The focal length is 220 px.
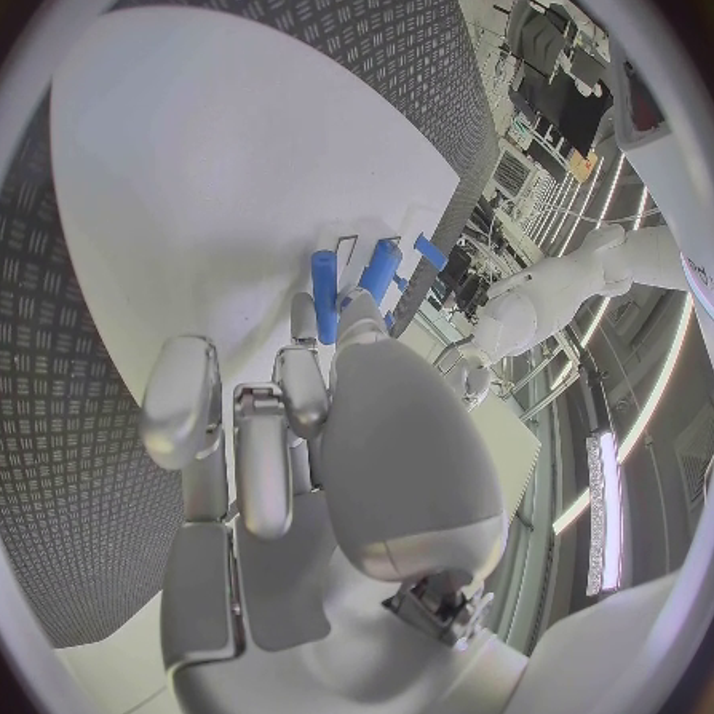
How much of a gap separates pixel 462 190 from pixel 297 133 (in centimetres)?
38.8

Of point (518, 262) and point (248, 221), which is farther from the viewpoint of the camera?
point (518, 262)

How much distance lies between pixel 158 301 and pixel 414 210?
225 millimetres

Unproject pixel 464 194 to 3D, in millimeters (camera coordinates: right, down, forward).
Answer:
(214, -257, 352)

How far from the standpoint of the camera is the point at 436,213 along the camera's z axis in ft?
0.881

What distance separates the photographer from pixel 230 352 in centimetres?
11.0

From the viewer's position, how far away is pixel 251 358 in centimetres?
12.9

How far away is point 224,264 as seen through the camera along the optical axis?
7.7 centimetres

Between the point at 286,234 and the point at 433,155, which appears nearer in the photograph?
the point at 286,234

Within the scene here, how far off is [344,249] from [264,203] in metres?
0.057

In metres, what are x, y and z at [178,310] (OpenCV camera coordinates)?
(-0.073, -0.016, 0.069)

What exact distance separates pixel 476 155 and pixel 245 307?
1.362 ft

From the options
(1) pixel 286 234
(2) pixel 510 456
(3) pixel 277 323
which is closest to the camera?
(1) pixel 286 234

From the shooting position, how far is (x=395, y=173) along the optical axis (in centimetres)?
13.9

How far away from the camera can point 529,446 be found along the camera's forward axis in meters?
1.019

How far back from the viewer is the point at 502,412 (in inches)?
42.73

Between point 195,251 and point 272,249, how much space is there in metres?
0.039

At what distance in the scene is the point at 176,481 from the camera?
13.1 centimetres

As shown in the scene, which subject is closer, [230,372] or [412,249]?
[230,372]

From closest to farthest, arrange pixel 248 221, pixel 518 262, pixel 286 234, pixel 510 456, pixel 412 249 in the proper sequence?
1. pixel 248 221
2. pixel 286 234
3. pixel 412 249
4. pixel 518 262
5. pixel 510 456

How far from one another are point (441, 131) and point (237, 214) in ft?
0.658

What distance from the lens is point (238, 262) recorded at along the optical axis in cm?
8.3

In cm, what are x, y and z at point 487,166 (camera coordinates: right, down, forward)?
(32.5, -37.2, 39.6)
